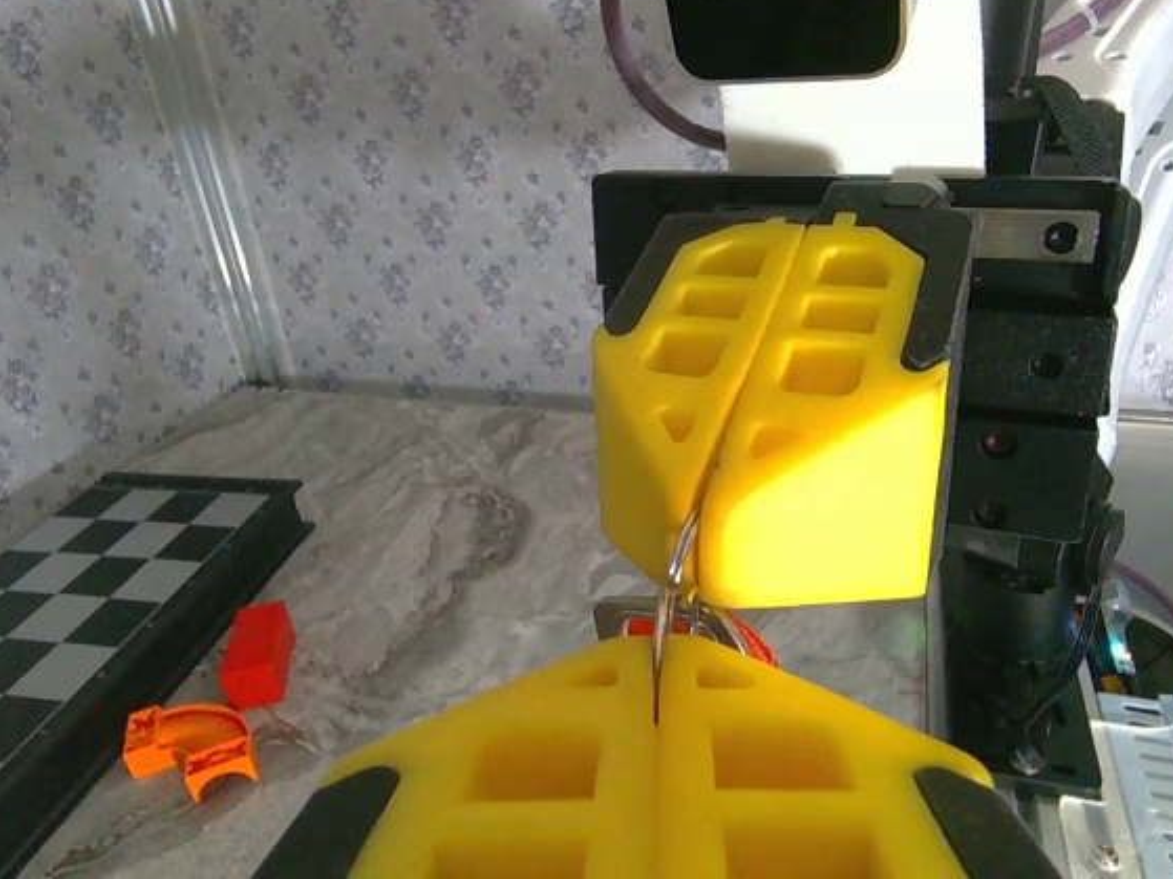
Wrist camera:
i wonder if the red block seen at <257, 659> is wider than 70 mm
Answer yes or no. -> No
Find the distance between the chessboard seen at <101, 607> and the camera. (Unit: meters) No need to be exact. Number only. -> 0.51
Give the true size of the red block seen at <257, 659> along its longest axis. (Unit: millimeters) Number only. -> 63
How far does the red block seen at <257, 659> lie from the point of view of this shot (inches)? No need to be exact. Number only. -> 19
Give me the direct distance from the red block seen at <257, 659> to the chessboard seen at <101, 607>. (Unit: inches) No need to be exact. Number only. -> 5
